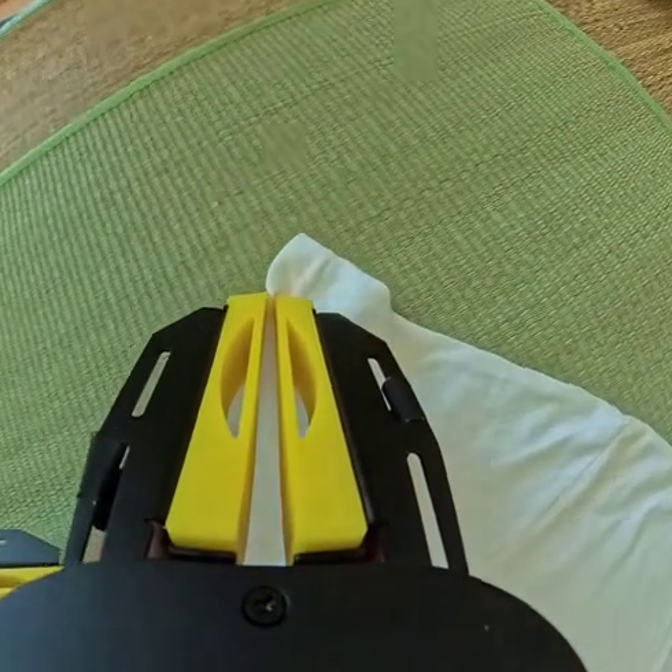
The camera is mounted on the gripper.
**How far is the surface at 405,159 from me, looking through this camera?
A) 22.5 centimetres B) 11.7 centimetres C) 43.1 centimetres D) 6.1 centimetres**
A

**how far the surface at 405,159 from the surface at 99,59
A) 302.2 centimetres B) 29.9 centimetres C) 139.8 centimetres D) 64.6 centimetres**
B

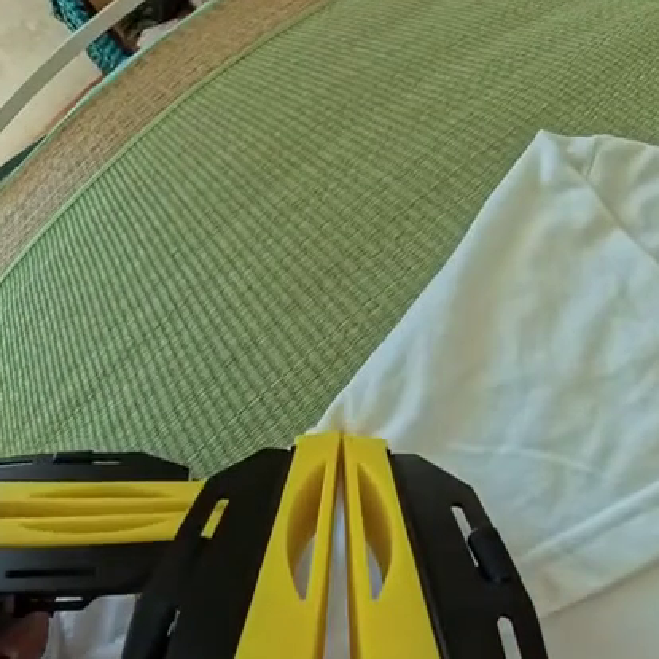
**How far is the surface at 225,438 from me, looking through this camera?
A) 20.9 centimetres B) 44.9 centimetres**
A

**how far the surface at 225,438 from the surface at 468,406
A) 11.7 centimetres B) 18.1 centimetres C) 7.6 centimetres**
A

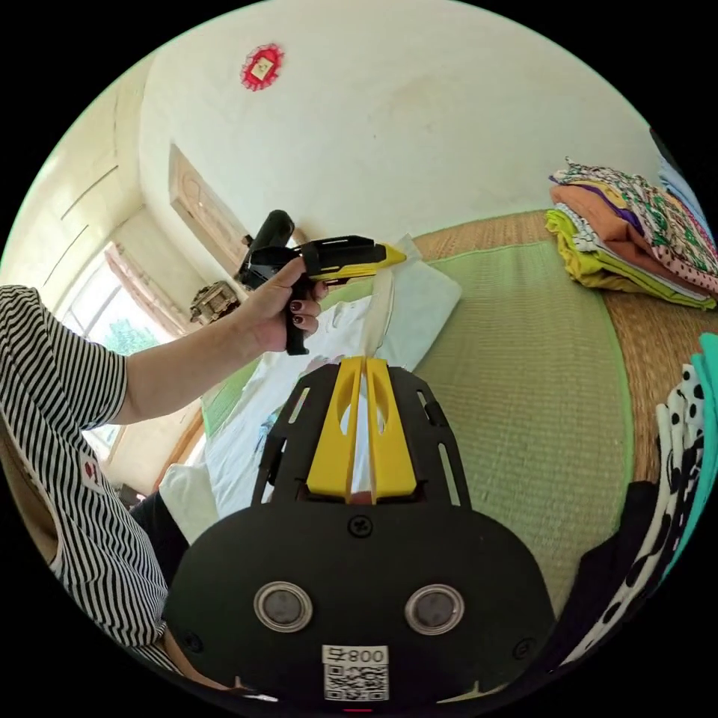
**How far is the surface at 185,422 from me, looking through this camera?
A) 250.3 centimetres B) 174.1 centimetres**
A

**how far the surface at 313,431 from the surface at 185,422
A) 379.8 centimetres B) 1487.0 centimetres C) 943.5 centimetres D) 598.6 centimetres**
A

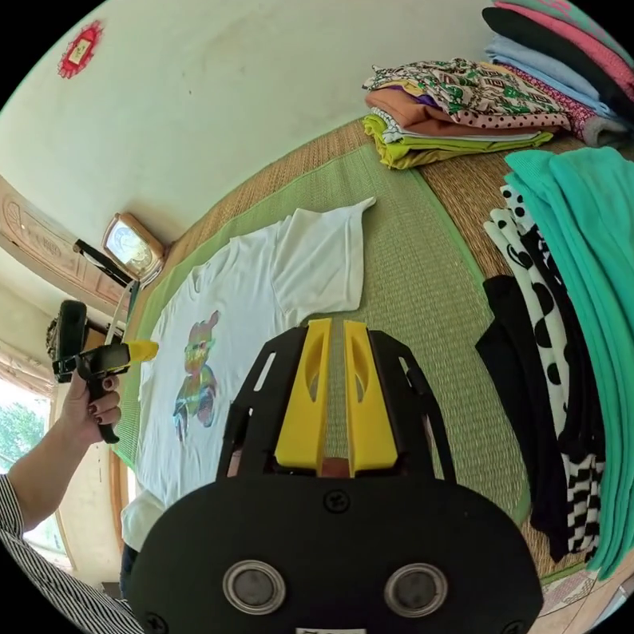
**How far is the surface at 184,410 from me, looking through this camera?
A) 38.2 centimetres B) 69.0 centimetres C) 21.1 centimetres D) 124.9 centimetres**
A

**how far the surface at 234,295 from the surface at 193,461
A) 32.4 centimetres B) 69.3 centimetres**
A

